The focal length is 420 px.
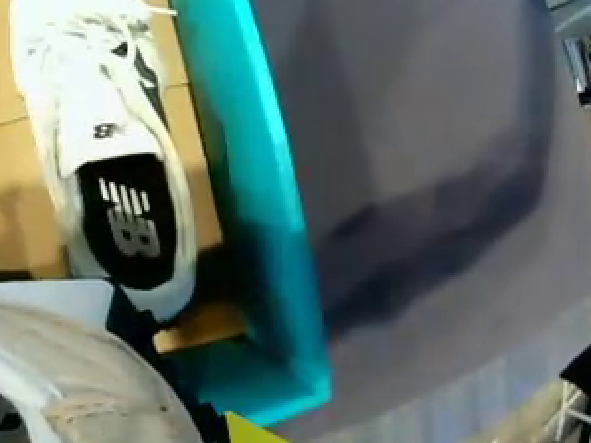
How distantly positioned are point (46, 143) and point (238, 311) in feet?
0.662

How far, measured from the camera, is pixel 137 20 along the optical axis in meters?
0.244

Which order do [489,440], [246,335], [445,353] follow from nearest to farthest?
[246,335] → [445,353] → [489,440]

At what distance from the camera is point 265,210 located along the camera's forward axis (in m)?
0.232

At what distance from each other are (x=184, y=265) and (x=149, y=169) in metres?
0.086

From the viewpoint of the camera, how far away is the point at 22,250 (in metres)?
0.263

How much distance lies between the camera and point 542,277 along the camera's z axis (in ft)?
1.692

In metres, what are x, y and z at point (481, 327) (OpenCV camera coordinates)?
(0.229, 0.118, 0.458)

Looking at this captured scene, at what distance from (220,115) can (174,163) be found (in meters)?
0.060

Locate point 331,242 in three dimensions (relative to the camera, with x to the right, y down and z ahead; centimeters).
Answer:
(3.2, 1.8, 37.2)

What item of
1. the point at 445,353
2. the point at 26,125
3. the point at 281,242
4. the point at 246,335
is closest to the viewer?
the point at 281,242

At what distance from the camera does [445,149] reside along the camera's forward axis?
0.434 meters

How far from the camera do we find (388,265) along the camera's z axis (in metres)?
0.398

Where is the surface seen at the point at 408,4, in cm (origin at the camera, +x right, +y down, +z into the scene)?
(14.2, -24.6, 42.6)

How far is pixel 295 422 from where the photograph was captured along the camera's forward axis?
1.173 ft

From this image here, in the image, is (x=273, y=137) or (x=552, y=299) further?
(x=552, y=299)

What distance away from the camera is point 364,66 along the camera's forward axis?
0.394 meters

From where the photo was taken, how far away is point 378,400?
396 millimetres

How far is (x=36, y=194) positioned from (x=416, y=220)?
34.6cm

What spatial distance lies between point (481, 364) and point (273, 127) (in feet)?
1.369

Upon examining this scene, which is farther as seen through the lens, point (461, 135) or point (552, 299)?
point (552, 299)

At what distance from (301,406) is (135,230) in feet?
0.499
